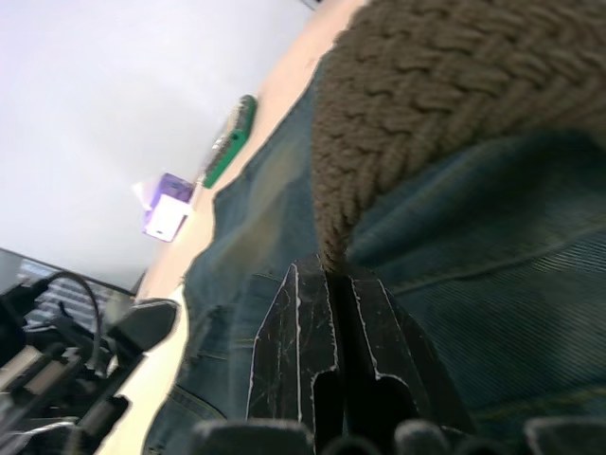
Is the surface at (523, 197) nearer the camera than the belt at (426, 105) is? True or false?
False
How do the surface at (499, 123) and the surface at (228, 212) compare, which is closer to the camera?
The surface at (499, 123)
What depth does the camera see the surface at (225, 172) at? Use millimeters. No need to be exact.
About 619 mm
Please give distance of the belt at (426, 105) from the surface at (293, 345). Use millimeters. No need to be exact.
About 49 mm
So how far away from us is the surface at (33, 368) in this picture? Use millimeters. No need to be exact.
About 208 mm
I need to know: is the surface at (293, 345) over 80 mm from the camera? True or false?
False
